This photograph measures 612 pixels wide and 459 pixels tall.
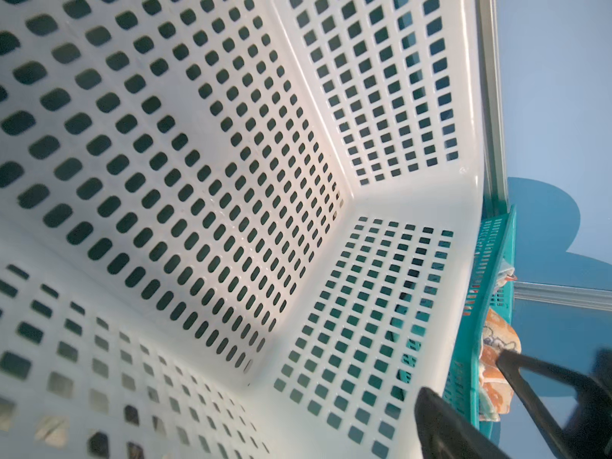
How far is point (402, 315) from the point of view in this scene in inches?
7.52

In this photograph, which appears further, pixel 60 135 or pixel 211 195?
pixel 211 195

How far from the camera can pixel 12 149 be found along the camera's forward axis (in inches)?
3.60

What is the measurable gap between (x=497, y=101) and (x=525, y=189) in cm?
23.1

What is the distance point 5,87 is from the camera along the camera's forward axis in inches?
3.50

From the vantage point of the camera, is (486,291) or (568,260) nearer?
(486,291)

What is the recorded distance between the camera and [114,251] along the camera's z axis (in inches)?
4.72

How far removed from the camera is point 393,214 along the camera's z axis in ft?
0.84

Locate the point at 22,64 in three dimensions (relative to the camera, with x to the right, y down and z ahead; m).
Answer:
(-0.109, -0.059, 0.092)

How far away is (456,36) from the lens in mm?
179

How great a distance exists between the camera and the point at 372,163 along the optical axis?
25.7 cm

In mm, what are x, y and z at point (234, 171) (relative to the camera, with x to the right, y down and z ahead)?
(-50, -37, 176)

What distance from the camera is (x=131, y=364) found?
0.10m

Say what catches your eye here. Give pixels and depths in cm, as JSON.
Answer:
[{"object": "white basket", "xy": [380, 199], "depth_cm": 27.0}]

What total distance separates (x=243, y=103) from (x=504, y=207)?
0.46 metres

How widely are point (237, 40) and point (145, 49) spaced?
0.07 meters

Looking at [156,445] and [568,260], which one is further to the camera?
[568,260]

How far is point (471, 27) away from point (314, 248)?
17.9 cm
